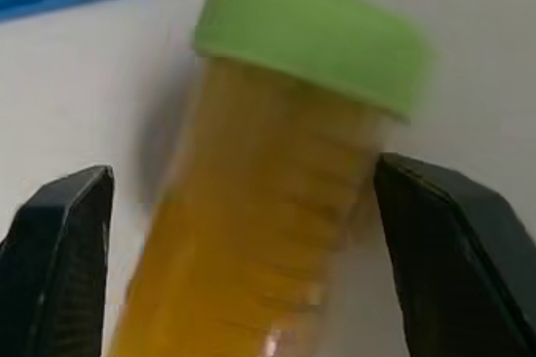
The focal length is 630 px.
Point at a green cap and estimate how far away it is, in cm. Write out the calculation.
Position in the image: (313, 32)
Edges: (207, 3), (428, 72)
Span in pixels = sqrt((428 - 207)^2 + (72 - 3)^2) = 232 px
Physical span: about 3.3 cm
Distance = focal length * physical span / span in pixels = 630 * 3.3 / 232 = 9.0 cm
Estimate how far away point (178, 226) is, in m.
0.095
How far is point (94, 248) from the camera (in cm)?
9.1
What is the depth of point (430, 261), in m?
0.081
